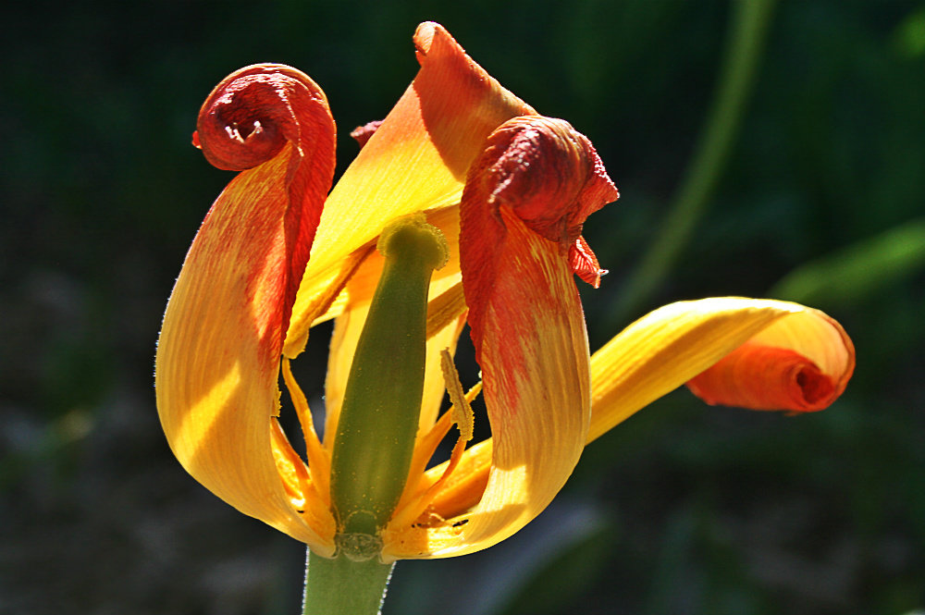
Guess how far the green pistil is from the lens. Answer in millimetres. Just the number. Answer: 172
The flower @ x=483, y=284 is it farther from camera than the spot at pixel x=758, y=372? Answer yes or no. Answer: No
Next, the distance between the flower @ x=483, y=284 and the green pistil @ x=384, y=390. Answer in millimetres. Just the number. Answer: 17
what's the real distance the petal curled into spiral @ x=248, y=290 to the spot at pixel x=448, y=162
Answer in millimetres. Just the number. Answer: 24
